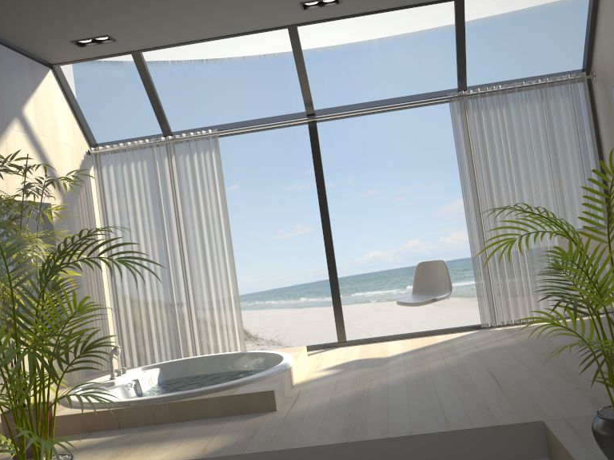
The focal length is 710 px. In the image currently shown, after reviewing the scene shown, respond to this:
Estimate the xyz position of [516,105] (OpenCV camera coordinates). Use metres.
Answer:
(1.82, -1.09, 6.10)

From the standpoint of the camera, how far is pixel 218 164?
6427 mm

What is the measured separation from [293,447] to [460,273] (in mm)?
13332

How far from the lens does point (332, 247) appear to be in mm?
6392

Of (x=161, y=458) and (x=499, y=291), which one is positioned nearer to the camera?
(x=161, y=458)

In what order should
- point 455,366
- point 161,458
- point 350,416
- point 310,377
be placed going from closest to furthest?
point 161,458, point 350,416, point 455,366, point 310,377

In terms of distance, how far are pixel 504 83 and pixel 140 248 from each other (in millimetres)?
3593

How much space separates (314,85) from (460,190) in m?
4.21

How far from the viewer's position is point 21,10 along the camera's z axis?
15.5ft

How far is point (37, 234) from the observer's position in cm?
415

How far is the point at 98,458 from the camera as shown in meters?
3.75

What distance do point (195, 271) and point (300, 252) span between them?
1020cm

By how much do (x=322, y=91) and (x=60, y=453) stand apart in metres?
13.6

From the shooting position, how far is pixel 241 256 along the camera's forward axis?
53.8ft

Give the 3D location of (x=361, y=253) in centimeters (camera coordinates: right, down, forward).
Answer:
(129, 55, 1661)

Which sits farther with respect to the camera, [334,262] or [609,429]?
[334,262]

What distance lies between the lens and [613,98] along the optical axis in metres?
5.56

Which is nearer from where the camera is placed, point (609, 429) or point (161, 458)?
point (609, 429)

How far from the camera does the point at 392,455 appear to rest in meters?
3.35

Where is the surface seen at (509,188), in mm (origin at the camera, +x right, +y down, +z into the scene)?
(1770, -367, 6134)

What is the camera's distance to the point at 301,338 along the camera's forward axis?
54.3 ft

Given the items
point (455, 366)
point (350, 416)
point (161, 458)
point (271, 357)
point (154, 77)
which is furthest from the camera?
point (154, 77)

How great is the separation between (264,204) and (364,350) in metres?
10.8
